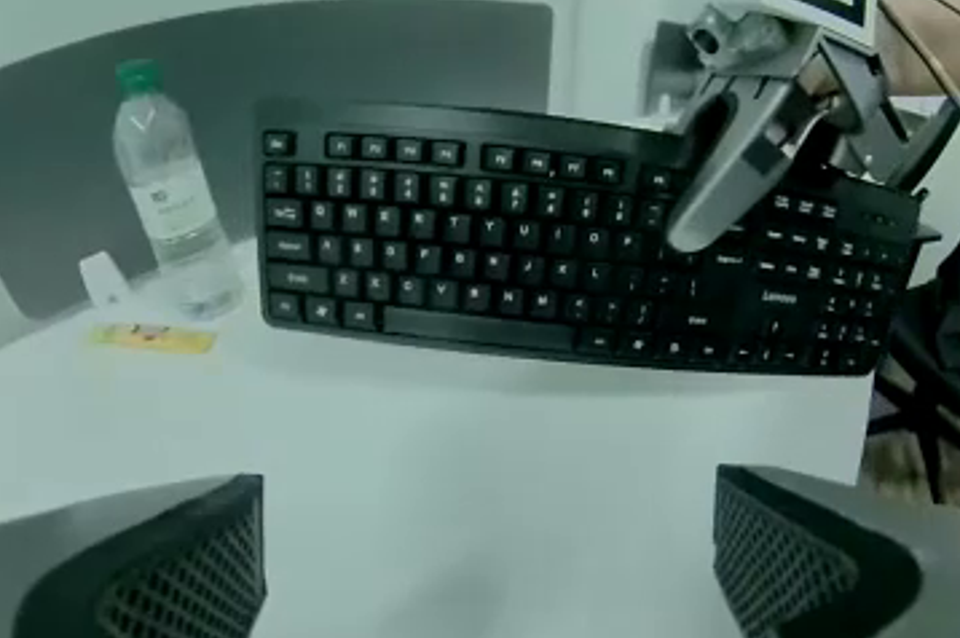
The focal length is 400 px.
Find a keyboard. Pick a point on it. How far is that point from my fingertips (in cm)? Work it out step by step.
Where the fingertips would meet: at (530, 454), depth ≈ 11.0 cm
Keyboard: at (443, 226), depth ≈ 21.3 cm
Ahead = object depth - fingertip depth = 21.3 - 11.0 = 10.3 cm
Right of the fingertips ≈ -3.9 cm
Down from the fingertips ≈ -7.6 cm
Total distance = √(ahead² + right² + down²) = √(10.3² + (-3.9)² + (-7.6)²) = 13.4 cm
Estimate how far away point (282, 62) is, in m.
0.371
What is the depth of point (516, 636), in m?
0.146
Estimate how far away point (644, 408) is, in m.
0.257
